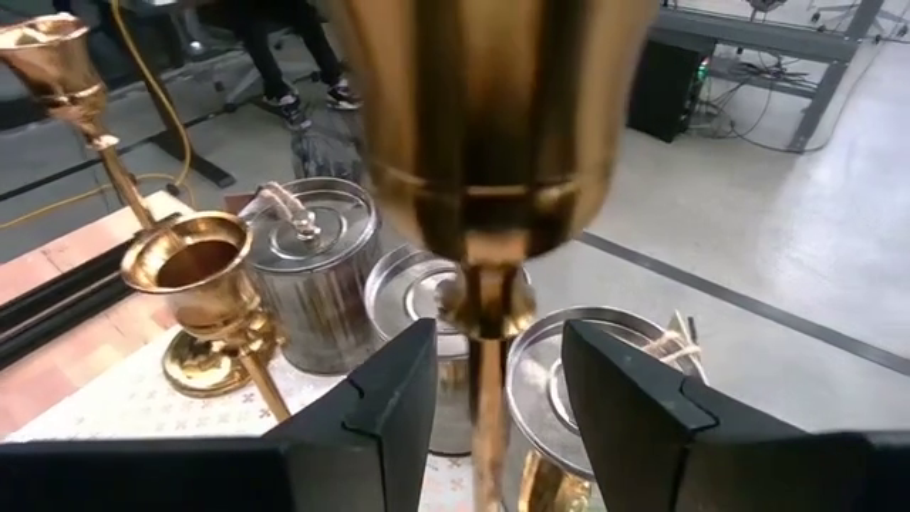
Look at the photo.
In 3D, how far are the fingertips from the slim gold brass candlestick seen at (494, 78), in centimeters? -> Distance is 6.7 centimeters.
